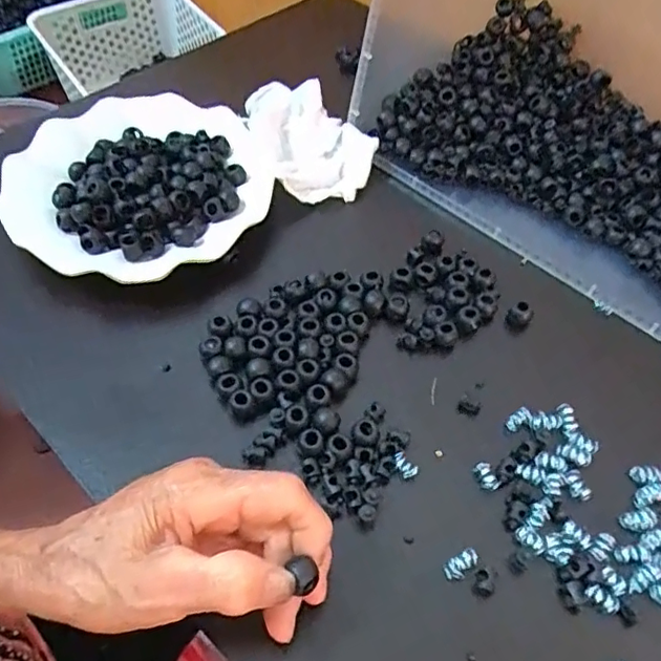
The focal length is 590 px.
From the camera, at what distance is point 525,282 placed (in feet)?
1.284

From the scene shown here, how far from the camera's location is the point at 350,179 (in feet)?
1.449

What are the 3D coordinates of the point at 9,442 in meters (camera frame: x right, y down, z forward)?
(-0.684, 0.239, 1.270)

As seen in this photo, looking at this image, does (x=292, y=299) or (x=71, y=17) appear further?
(x=71, y=17)

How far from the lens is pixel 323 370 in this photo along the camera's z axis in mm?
342

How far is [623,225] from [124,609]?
14.97 inches

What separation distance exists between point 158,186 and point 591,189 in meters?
0.304

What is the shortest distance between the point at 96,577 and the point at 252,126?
34.0 cm

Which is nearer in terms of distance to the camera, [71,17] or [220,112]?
[220,112]

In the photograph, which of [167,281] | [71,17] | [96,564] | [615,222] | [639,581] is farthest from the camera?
[71,17]

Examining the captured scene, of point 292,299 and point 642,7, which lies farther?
point 642,7

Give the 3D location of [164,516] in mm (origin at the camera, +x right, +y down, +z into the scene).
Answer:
(-67, 75, 238)

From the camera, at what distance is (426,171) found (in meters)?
0.443

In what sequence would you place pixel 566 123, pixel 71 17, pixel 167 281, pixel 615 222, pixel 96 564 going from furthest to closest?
pixel 71 17 → pixel 566 123 → pixel 615 222 → pixel 167 281 → pixel 96 564

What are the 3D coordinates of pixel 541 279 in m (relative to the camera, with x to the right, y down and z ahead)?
(0.141, -0.034, 0.396)

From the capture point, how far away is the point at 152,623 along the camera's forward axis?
0.748ft

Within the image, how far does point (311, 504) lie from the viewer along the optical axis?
0.250m

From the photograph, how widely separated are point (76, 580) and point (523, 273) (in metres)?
0.314

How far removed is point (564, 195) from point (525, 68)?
110 mm

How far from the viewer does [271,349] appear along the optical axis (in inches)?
13.65

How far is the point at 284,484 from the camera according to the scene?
24.5 centimetres

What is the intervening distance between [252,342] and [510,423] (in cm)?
15.4

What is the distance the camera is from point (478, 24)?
46.3 centimetres
